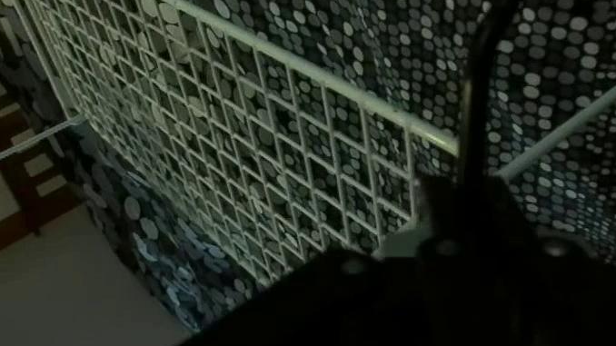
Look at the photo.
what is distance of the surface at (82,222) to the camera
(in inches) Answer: 85.1 inches.
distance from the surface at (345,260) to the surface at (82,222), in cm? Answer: 216.9 centimeters.
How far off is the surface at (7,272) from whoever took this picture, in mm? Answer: 2139 millimeters.
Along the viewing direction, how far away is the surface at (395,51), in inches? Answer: 19.0 inches.
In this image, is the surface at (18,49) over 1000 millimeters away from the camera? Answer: Yes.
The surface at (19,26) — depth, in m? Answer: 1.409 meters.
